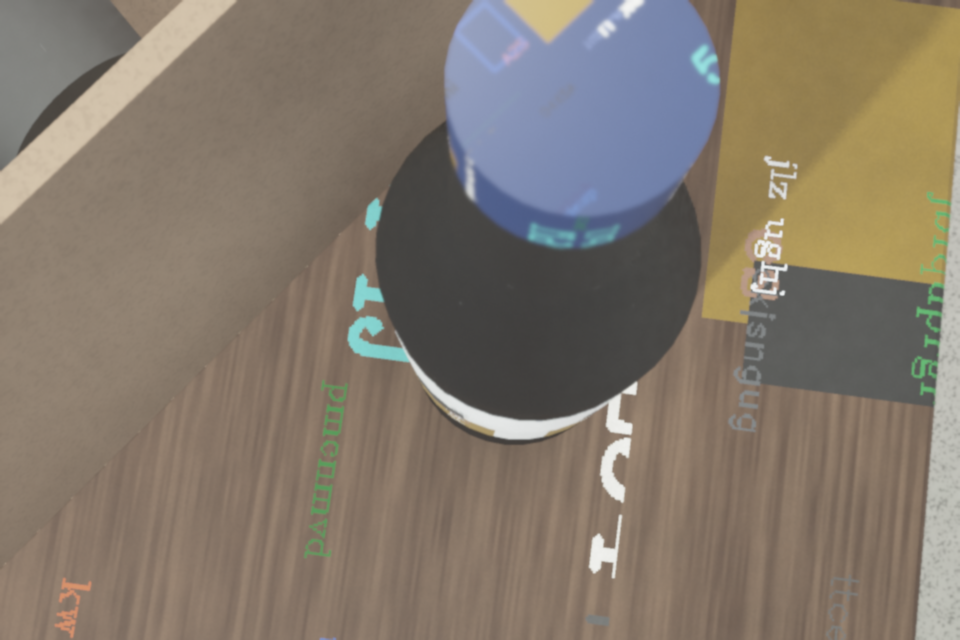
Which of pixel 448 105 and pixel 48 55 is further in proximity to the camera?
pixel 48 55

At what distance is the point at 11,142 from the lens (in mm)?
311

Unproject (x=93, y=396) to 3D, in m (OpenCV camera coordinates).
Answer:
(-0.093, 0.018, 0.298)

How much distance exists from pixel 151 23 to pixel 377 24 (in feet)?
0.465

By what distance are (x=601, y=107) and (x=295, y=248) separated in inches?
8.48

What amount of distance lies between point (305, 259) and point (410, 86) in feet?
0.235

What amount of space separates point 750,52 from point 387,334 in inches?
5.50

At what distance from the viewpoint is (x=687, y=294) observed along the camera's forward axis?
0.219 m

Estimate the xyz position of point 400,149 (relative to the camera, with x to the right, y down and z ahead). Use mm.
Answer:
(-22, -48, 347)

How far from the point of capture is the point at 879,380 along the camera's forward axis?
1.188 feet

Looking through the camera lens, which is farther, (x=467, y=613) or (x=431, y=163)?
(x=467, y=613)

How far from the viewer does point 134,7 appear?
37.3 cm

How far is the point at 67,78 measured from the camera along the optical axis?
0.307 metres

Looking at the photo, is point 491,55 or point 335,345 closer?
point 491,55

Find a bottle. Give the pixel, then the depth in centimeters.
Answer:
(550, 211), 13.2 centimeters

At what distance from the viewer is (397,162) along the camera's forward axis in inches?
14.01

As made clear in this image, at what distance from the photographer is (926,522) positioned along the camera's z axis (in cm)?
101.8

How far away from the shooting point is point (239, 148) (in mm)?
249
